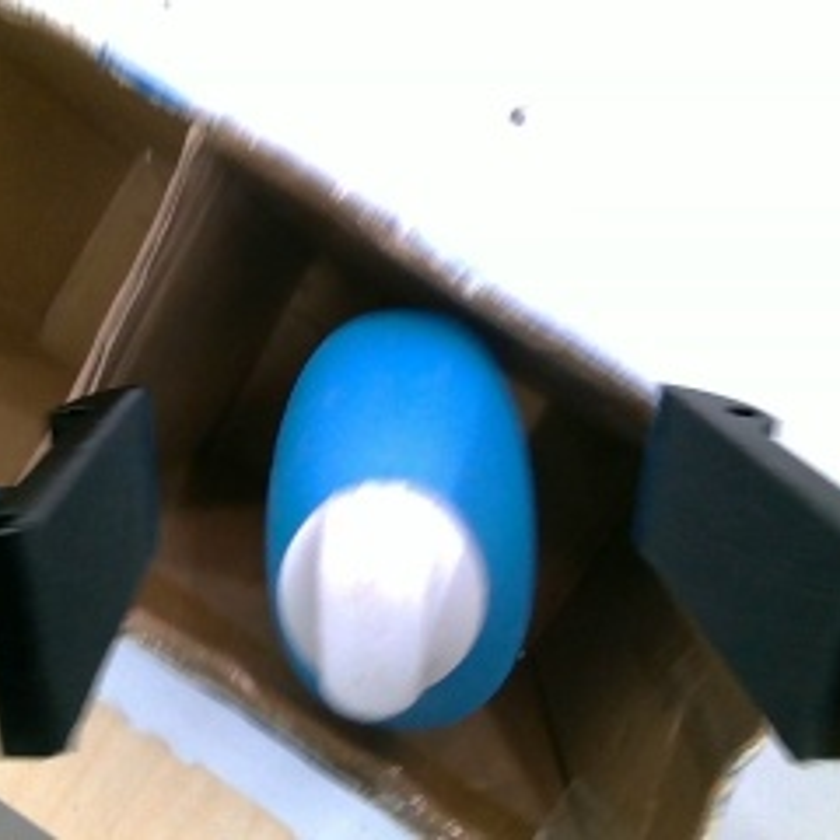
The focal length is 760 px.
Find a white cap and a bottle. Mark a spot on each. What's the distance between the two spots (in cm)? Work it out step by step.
White cap: at (379, 586), depth ≈ 12.3 cm
Bottle: at (400, 530), depth ≈ 12.5 cm
Difference in the image plane ≈ 0.9 cm
Depth difference = 12.5 - 12.3 = 0.2 cm
Total distance = √(difference in the image plane² + depth difference²) = √(0.9² + 0.2²) = 0.9 cm
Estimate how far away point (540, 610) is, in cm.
30.6
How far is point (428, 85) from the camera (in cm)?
30.8
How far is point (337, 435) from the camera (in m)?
0.146
